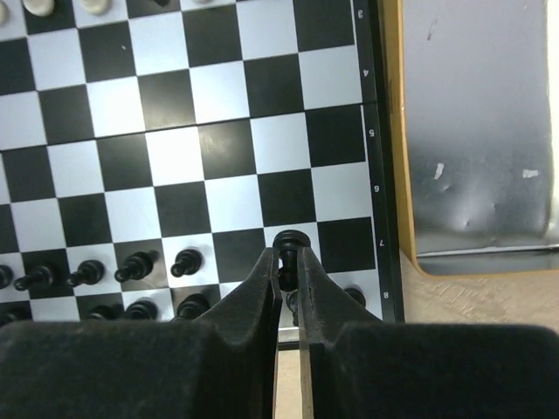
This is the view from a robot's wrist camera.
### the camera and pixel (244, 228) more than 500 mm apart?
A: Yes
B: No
B

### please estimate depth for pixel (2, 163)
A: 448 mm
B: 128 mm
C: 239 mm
C

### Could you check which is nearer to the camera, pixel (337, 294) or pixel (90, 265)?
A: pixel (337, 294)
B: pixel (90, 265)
A

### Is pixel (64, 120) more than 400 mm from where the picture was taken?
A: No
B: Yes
A

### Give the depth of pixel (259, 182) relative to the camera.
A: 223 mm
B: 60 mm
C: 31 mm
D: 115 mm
A

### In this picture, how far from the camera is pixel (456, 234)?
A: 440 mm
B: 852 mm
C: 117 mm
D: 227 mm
D

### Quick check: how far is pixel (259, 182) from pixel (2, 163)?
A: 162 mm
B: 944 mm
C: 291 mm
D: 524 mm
A

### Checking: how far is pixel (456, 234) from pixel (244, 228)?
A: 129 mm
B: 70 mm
A

